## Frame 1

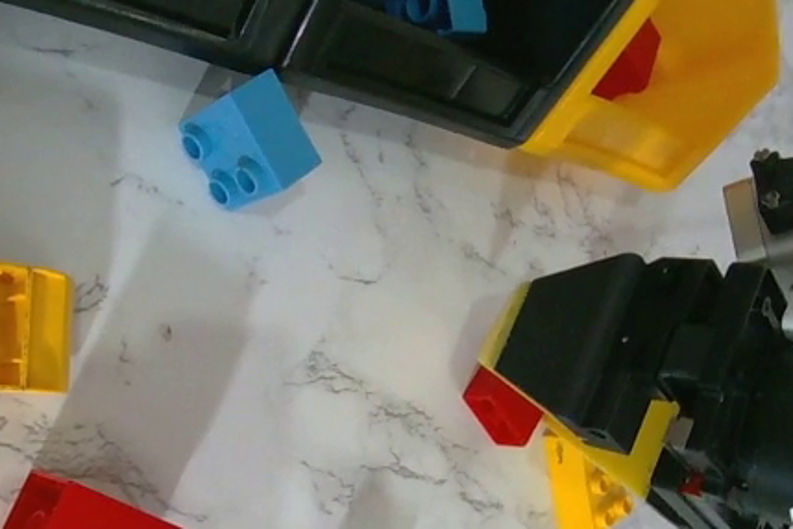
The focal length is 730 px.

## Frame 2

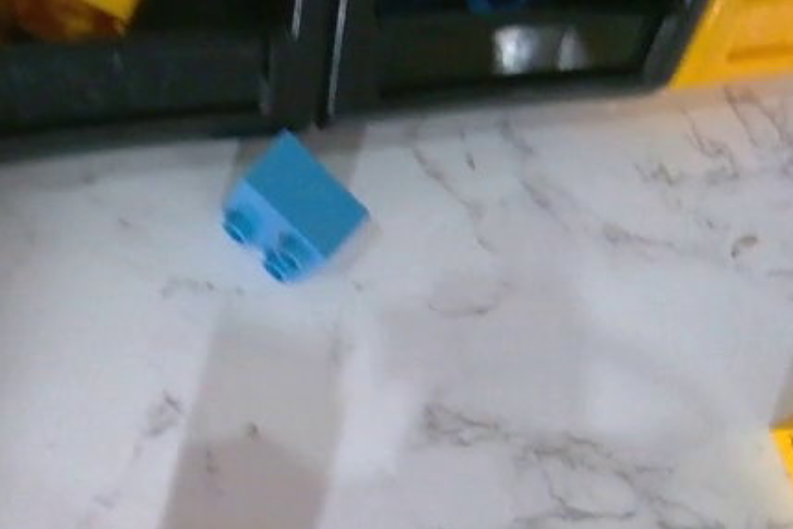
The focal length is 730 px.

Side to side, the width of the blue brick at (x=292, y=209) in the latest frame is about 0.032 m.
